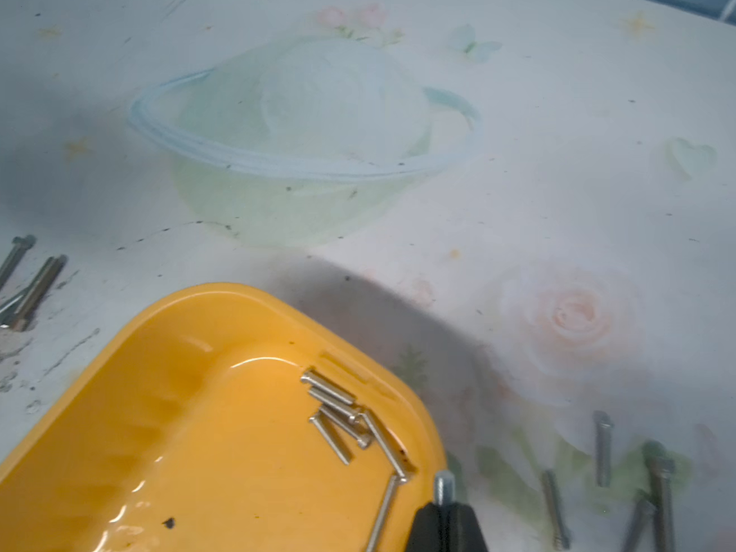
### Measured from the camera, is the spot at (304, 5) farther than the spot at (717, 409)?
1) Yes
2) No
1)

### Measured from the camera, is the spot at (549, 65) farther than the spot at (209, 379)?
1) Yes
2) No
1)

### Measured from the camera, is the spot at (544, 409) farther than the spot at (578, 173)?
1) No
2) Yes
1)

